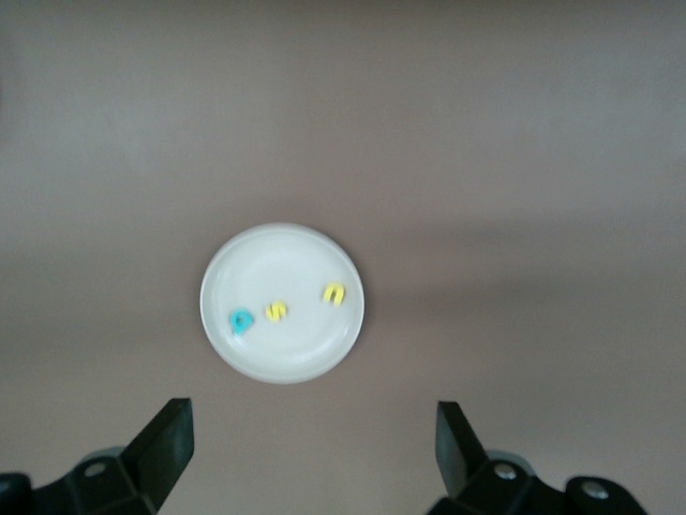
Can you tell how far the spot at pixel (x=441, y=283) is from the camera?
roughly 531 mm
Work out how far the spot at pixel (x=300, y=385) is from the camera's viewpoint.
roughly 556 mm
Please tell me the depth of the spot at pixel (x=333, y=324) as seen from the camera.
roughly 528 mm
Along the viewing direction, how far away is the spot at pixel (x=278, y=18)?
roughly 457 mm
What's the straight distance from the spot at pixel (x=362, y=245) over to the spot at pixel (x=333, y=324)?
roughly 107 mm
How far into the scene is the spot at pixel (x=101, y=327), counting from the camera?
roughly 528 mm
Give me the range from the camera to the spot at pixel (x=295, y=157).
roughly 490 mm
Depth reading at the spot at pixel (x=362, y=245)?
roughly 516 mm
